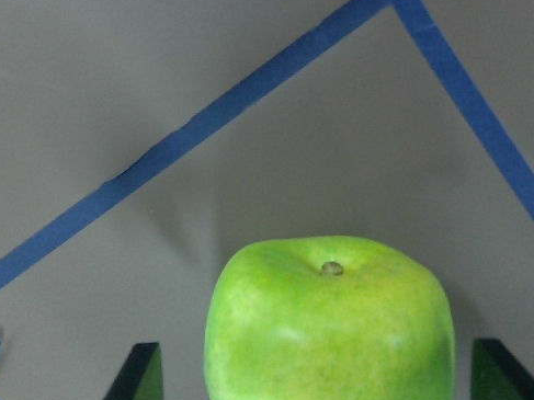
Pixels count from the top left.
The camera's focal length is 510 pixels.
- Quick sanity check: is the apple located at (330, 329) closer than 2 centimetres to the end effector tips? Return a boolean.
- False
